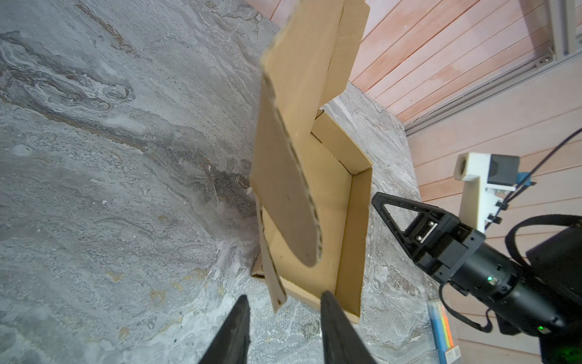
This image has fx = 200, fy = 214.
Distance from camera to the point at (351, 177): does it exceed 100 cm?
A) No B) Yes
A)

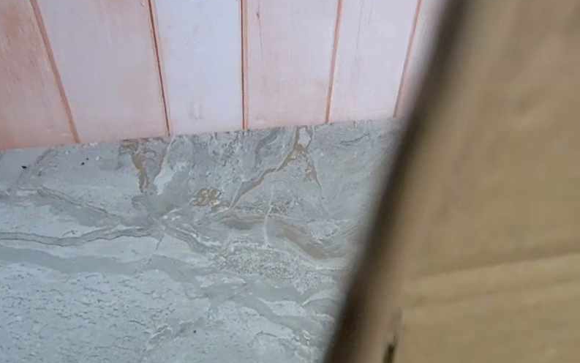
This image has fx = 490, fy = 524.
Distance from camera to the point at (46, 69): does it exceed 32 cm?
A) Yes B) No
A)

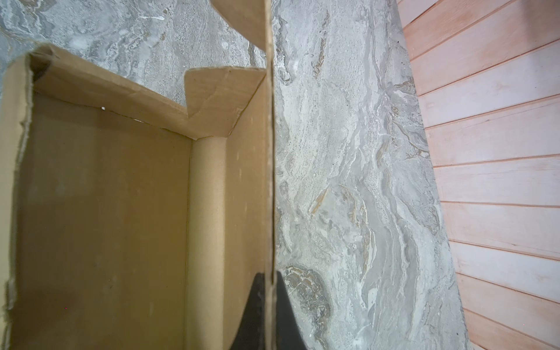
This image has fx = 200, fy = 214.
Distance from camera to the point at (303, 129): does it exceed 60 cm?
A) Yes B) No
B)

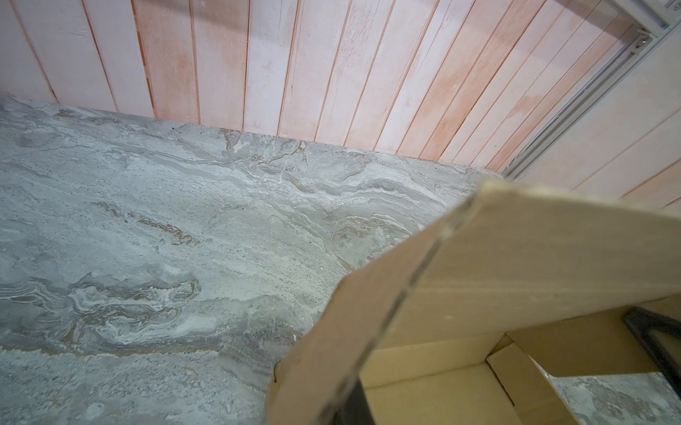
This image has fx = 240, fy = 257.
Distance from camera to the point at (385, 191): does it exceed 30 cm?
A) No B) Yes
B)

